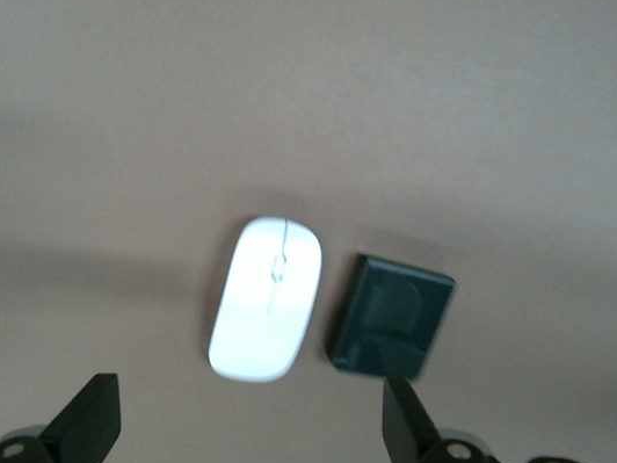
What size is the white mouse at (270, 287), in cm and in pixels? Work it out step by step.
True span ≈ 11.2 cm
Edges: (246, 381), (288, 219)
Span in the image = √((288 - 246)² + (381 - 219)²) = 167 px
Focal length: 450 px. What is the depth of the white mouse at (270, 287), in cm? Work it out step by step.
Depth = focal length × true span / span in the image = 450 × 11.2 / 167 = 30.2 cm
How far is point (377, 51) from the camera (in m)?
0.277
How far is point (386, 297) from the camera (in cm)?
29.9
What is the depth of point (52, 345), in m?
0.283
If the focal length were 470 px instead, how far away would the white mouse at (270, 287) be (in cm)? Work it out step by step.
Depth = focal length × true span / span in the image = 470 × 11.2 / 167 = 31.5 cm
